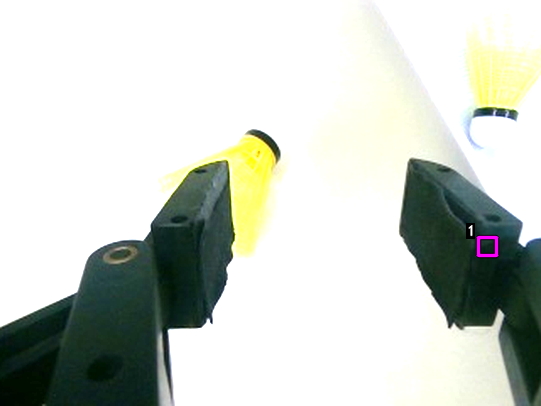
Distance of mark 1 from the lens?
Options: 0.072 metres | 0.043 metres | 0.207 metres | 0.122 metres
0.072 metres
